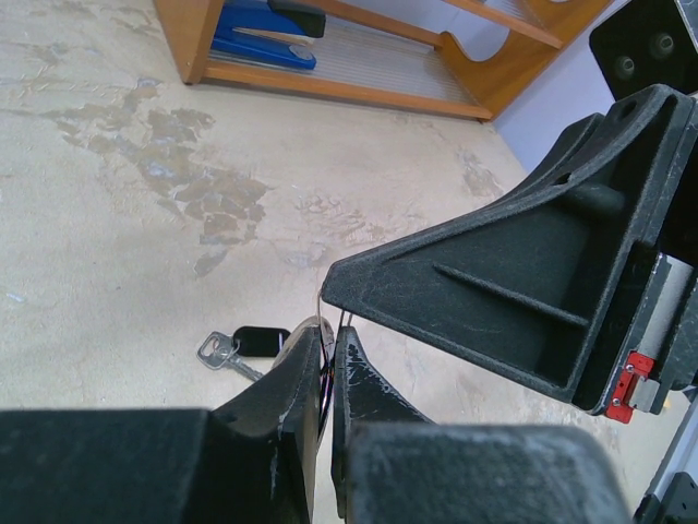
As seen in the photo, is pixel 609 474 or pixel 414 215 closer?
pixel 609 474

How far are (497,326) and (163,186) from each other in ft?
0.96

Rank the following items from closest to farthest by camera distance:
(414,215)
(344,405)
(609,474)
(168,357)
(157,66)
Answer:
(609,474) → (344,405) → (168,357) → (157,66) → (414,215)

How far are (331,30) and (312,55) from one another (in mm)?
120

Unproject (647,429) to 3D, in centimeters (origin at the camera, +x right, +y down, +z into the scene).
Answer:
(35.8, 20.0, 51.3)

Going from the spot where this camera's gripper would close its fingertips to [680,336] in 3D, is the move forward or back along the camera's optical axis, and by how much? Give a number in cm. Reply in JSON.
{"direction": "back", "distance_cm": 3.3}

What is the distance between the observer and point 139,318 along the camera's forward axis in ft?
0.91

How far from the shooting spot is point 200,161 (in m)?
0.36

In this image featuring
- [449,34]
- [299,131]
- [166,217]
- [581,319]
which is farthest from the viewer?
[449,34]

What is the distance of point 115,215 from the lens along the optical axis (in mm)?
302

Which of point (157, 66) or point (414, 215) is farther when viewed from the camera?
point (414, 215)

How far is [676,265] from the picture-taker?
117mm

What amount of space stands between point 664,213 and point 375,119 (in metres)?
0.46

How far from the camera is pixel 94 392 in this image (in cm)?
24.3

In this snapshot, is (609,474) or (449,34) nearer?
(609,474)

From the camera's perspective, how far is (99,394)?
0.800 feet

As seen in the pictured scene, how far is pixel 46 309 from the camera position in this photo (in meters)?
0.25

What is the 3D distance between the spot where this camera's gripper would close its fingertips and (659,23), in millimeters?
166

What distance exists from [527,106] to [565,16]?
148mm

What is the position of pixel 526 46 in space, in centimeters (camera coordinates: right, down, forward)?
(25.3, -32.3, 62.0)

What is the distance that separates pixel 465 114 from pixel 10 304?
23.82 inches

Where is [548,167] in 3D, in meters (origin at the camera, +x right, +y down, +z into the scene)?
(0.071, -0.036, 0.154)

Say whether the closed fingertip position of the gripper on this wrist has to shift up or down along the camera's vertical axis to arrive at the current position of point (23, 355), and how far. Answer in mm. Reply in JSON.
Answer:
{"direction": "down", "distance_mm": 25}

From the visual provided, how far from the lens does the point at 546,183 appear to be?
13.7 cm

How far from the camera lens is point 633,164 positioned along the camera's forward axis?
0.13 meters

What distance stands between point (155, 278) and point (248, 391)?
0.24m

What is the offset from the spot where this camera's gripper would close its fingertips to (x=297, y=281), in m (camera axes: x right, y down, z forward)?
(-0.040, -0.012, 0.207)
